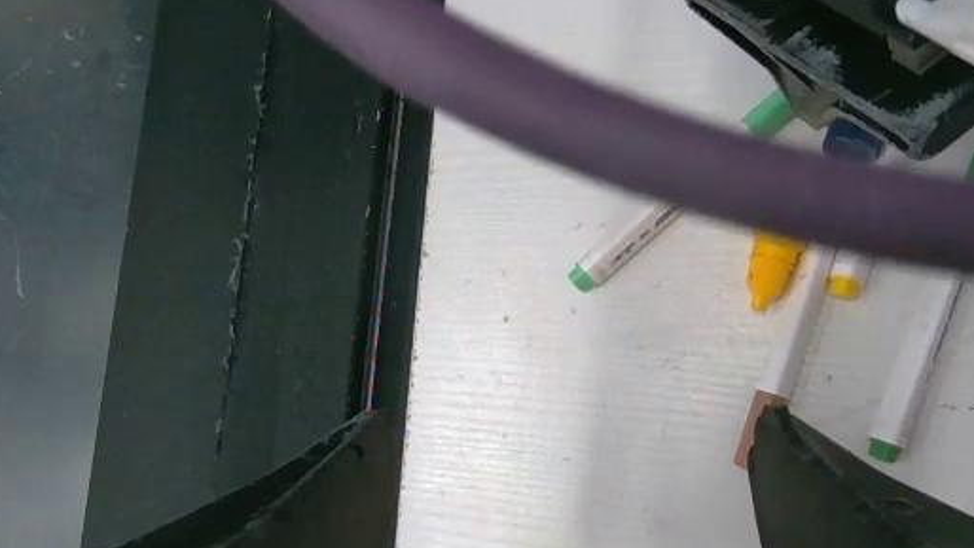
the yellow marker seen at (764, 274) distance to camera (inches) ... 12
the yellow marker seen at (764, 274) left or right of hand ... right
